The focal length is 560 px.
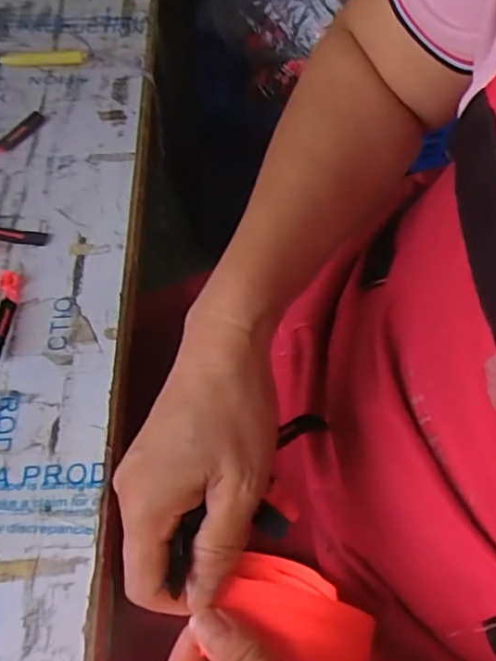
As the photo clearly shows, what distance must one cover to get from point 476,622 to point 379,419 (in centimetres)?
10.7

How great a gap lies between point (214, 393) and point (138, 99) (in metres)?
0.356

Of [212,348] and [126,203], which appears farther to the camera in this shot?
[126,203]

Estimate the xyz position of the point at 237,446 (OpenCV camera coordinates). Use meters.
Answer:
(-0.004, 0.050, 0.243)

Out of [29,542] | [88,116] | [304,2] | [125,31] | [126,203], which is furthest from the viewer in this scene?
[304,2]

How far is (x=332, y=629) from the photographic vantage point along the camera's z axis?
25.7 cm

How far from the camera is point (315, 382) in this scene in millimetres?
367

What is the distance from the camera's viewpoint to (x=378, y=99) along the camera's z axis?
1.070 ft

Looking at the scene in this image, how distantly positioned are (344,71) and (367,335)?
15.5 cm

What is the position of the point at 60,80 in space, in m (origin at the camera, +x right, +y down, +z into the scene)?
(-0.167, -0.225, 0.519)

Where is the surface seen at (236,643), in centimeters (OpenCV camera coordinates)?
(-0.4, 13.4, 23.8)

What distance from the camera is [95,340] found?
0.385 metres

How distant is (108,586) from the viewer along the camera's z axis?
1.014 ft

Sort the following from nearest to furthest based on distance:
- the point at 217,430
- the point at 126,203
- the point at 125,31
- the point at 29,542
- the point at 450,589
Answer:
1. the point at 217,430
2. the point at 450,589
3. the point at 29,542
4. the point at 126,203
5. the point at 125,31

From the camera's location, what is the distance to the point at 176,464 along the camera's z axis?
0.237 m

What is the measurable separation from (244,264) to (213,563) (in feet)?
0.452

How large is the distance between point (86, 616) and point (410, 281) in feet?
0.824

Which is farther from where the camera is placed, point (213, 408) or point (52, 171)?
point (52, 171)

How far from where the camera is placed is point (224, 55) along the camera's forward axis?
2.535ft

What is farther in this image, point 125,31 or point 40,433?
point 125,31

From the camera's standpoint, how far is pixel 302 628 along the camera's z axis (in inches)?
9.96

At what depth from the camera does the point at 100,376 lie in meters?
0.370

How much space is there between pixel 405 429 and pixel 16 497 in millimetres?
226
